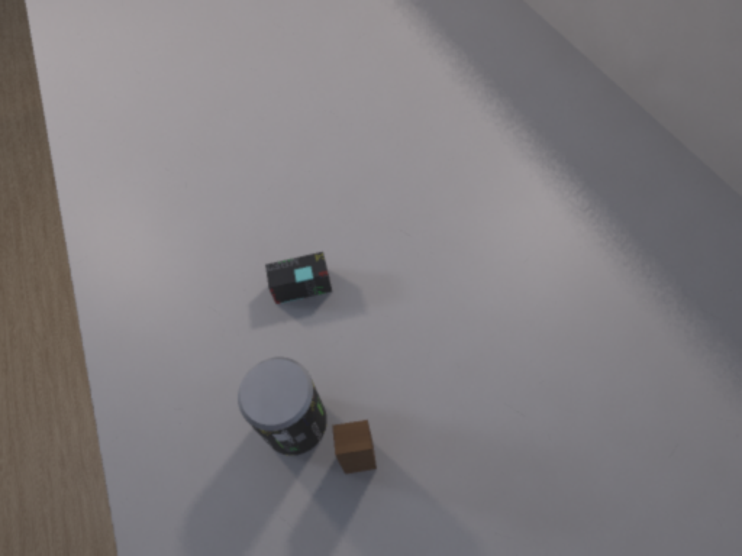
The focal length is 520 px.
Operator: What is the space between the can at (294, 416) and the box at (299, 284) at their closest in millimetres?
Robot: 123 millimeters
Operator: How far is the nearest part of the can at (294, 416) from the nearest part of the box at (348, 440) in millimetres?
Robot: 24 millimeters
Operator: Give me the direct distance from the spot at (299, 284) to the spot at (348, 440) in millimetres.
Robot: 225 millimeters
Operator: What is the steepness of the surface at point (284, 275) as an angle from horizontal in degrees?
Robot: 1°
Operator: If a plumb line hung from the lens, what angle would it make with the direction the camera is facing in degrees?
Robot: 32°
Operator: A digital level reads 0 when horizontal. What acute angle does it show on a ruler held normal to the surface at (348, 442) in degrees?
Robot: 90°
